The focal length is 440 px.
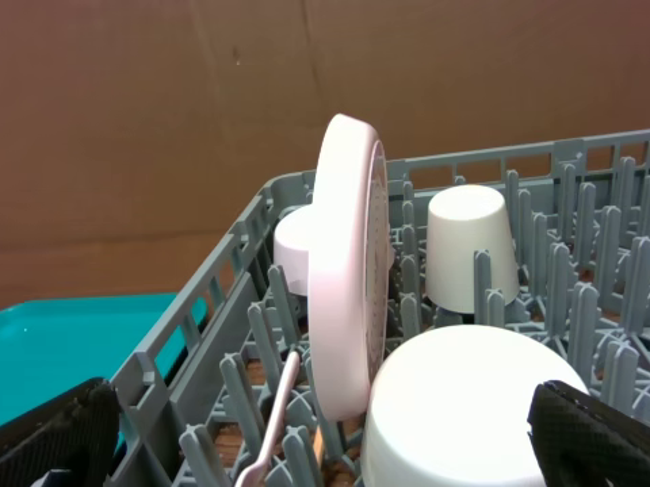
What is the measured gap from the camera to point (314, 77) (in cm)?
57.0

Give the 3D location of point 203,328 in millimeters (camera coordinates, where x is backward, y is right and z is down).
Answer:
(-366, -101, 70)

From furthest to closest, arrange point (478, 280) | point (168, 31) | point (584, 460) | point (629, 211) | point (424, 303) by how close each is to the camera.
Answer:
point (168, 31), point (629, 211), point (424, 303), point (478, 280), point (584, 460)

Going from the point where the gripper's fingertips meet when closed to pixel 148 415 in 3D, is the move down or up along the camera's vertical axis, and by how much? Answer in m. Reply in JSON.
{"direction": "down", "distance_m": 0.068}

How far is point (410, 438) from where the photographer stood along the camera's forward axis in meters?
0.18

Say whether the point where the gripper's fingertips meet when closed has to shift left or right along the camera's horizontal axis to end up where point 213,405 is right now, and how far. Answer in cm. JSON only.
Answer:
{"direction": "left", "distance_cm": 8.3}

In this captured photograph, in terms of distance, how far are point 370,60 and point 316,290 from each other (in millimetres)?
436

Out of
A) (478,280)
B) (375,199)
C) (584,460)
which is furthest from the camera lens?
(478,280)

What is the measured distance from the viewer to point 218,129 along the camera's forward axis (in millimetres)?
628

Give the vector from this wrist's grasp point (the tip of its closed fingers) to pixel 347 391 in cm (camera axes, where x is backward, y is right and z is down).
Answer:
(-10.6, 1.1, 3.3)

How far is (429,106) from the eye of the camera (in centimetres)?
56.0

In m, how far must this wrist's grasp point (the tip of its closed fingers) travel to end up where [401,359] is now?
0.13

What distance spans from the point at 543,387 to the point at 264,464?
20.0 cm

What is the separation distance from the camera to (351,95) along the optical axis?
1.876ft

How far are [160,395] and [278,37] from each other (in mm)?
458

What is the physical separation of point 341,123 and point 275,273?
0.527 feet

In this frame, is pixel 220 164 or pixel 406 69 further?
pixel 220 164

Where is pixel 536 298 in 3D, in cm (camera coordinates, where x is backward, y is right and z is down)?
(-37.5, 18.1, 4.7)

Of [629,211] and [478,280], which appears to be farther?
[629,211]

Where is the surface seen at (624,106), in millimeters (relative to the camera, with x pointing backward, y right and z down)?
(-518, 357, -164)

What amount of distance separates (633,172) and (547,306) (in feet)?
0.70

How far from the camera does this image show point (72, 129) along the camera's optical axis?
677 millimetres

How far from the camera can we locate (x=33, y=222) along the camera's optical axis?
782 millimetres

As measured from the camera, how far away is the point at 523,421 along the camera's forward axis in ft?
0.59

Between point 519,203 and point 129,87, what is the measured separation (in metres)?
0.54

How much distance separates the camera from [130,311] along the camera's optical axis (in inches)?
20.00

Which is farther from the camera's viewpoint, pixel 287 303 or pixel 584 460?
pixel 287 303
